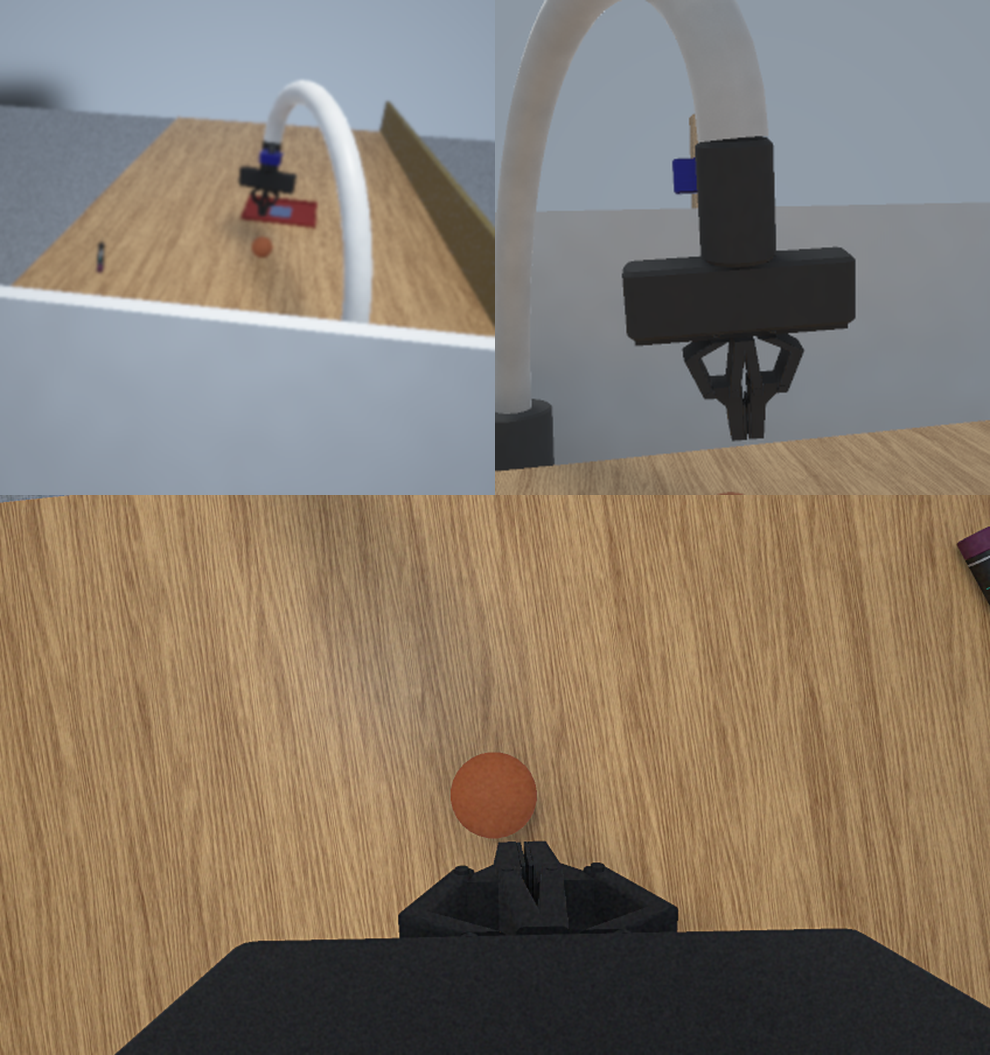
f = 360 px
Q: What's the distance between the ball at (492, 794) and the spot at (608, 632)? Roughly is fine.
A: 16 cm
Q: Camera-to-ball at (492, 794) range? Roughly is fine.
A: 20 cm
Q: The spot at (417, 775) to the spot at (931, 963), how far? Roughly is fine.
A: 41 cm
Q: From the camera, how far is the spot at (479, 831)? Roughly is fine.
A: 22 cm
Q: What's the distance from my viewpoint to the spot at (608, 632)? Roughly is fine.
A: 26 cm
Q: So how far away from us is the spot at (260, 497) in this picture? Roughly is fine.
A: 25 cm
